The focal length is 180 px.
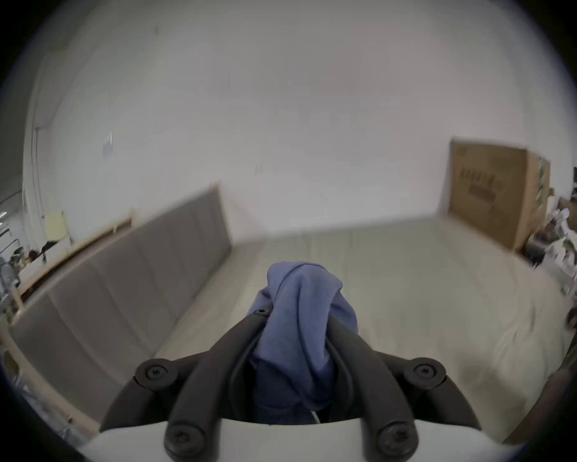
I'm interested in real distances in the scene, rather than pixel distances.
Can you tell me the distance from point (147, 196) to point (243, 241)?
86.0 centimetres

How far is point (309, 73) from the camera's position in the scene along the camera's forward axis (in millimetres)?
733

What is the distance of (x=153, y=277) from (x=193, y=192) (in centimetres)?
74.5

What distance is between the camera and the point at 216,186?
1.029 metres

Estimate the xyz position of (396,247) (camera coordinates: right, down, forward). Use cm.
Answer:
(53.0, 8.2, 77.4)

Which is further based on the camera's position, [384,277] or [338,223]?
[338,223]

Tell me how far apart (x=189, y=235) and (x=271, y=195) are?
518mm

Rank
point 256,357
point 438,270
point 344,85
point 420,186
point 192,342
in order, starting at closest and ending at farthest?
point 256,357, point 192,342, point 438,270, point 344,85, point 420,186

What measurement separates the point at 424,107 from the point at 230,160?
4.101 feet

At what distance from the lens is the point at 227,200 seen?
1.057m

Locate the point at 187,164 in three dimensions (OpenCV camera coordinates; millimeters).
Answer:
(-656, -427, 989)

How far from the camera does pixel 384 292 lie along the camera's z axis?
1.748 feet

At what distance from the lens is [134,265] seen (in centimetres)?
39.2

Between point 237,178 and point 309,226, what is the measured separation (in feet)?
1.698

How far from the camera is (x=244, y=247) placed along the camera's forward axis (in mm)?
1102

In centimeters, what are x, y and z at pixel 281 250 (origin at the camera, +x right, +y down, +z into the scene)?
(-3.8, 10.7, 97.4)

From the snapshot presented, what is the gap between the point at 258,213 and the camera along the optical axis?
1070mm

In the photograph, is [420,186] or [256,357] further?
[420,186]

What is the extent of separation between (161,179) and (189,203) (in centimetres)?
62.2

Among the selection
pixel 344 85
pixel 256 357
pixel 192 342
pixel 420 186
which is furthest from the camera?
pixel 420 186

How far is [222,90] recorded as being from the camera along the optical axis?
801 millimetres

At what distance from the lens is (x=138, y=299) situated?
383 millimetres

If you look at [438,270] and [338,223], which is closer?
[438,270]
